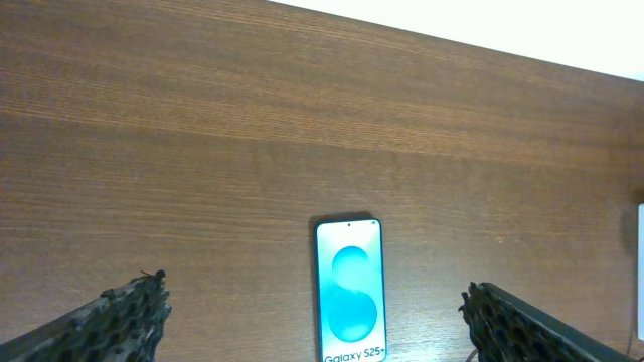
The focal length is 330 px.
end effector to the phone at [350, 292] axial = 190 millimeters
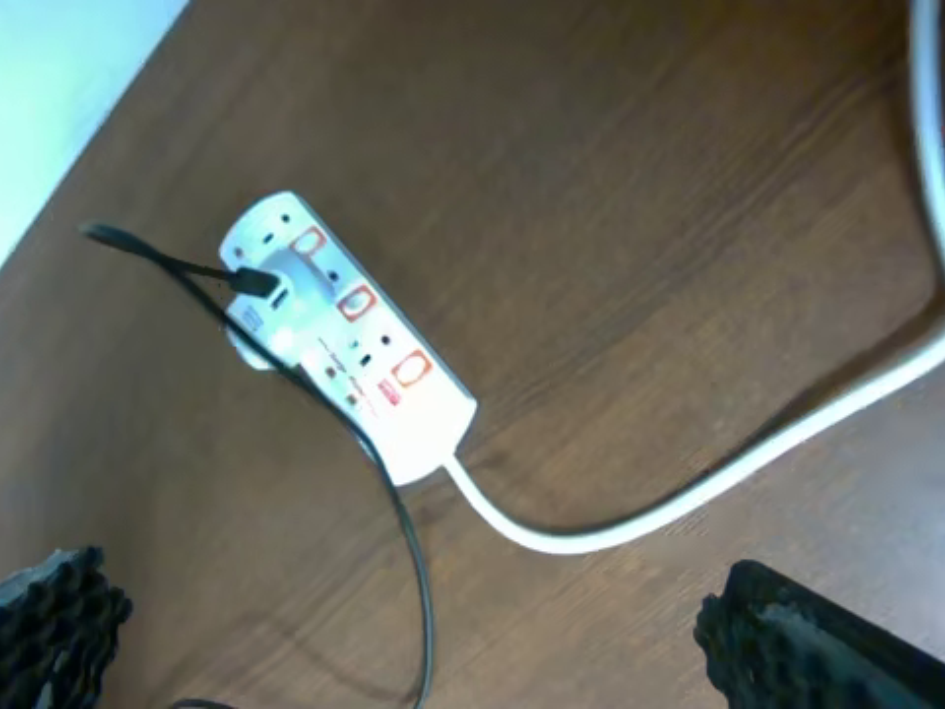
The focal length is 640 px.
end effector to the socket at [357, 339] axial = 282 millimeters
